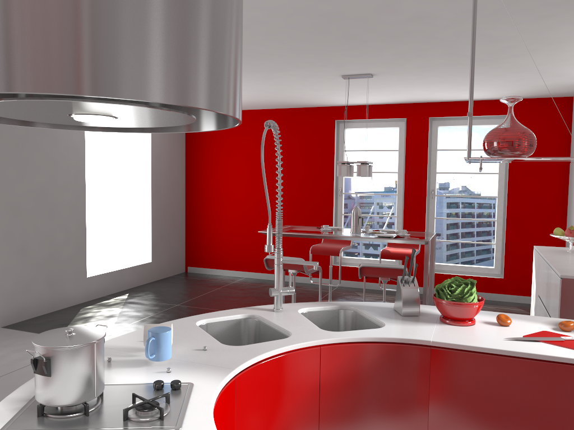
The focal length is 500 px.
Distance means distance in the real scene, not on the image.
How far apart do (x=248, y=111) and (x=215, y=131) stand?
0.63m

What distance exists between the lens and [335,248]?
5884 millimetres

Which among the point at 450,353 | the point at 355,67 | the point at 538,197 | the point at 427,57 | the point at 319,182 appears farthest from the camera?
the point at 319,182

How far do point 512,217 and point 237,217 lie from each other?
3.92 meters

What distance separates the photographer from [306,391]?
2.00 meters

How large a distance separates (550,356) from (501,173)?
5.07 meters

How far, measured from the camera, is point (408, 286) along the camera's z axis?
242 cm

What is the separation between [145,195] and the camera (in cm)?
729

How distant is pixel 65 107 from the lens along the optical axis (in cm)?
94

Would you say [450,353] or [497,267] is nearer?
[450,353]

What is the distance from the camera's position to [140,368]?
1688mm

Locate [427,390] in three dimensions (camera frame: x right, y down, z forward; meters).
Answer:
(0.58, 0.72, 2.04)

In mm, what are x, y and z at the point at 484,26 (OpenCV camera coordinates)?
(1347, -1294, 3400)

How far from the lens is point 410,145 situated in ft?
22.2

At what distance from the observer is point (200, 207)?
8005 millimetres

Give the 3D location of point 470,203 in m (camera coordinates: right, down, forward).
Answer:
(2.45, -0.15, 6.66)

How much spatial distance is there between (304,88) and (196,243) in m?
3.42

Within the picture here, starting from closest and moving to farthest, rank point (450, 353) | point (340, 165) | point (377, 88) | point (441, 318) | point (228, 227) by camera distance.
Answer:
1. point (450, 353)
2. point (441, 318)
3. point (340, 165)
4. point (377, 88)
5. point (228, 227)

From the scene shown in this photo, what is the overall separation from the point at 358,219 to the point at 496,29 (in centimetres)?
222

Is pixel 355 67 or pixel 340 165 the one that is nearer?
pixel 355 67

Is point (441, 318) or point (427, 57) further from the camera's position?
point (427, 57)

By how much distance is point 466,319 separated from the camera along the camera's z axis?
2.25 metres

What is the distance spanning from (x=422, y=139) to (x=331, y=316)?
4.70 meters
